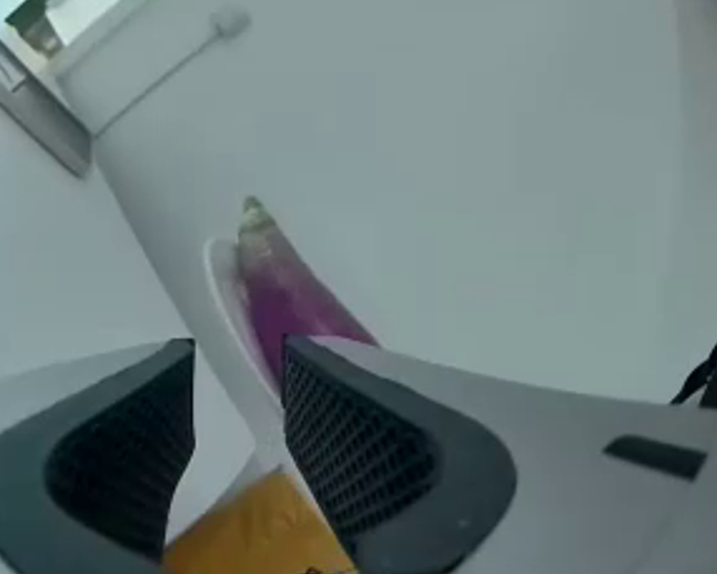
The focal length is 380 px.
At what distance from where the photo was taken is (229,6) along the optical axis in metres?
0.827

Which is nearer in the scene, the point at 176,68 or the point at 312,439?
the point at 312,439

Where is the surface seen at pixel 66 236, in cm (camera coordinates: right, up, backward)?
(-38.8, 4.4, -41.6)

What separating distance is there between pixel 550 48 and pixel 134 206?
3.821 ft

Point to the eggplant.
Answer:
(294, 309)

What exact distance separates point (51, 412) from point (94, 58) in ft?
4.087

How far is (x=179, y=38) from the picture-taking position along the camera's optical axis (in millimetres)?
827

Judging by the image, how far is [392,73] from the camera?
86.3cm

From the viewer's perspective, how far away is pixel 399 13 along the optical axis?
2.840 ft

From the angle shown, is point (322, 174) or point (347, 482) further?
point (322, 174)

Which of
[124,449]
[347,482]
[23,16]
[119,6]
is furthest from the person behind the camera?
[23,16]

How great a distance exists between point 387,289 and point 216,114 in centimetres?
59.0

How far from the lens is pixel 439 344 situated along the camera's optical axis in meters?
0.862

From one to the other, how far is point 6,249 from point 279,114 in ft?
2.335

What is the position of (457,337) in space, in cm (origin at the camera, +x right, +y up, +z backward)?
(20.7, -10.7, -86.3)

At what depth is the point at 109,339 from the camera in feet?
1.293

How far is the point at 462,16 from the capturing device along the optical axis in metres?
0.875

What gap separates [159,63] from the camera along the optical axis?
0.821 m
